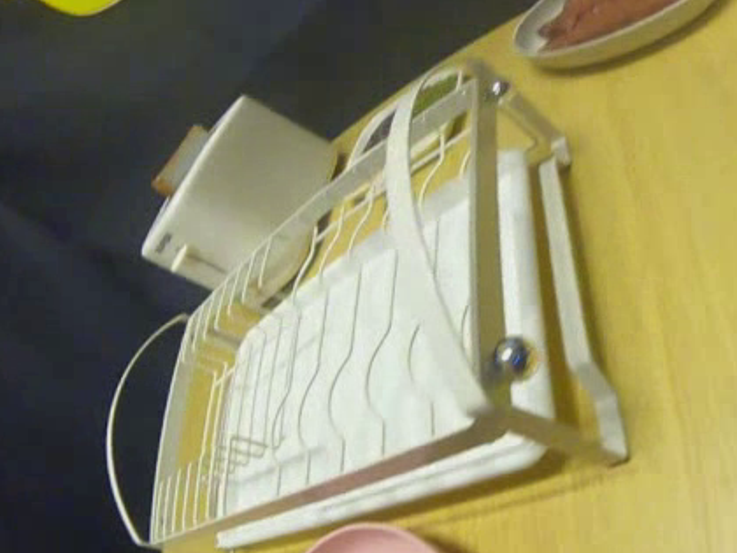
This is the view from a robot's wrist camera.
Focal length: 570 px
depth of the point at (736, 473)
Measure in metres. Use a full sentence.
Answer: The point at (736, 473) has a depth from the camera of 0.162 metres.
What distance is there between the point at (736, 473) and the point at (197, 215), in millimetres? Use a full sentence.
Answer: Going straight from the point at (736, 473) to the point at (197, 215) covers 497 millimetres.
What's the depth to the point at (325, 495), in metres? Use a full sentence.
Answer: Measured from the camera, the point at (325, 495) is 0.245 metres away.
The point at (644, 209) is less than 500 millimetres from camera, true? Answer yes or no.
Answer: yes
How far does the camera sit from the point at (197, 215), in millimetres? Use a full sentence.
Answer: The point at (197, 215) appears at a camera distance of 533 millimetres.
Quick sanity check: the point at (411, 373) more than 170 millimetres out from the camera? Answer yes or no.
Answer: yes
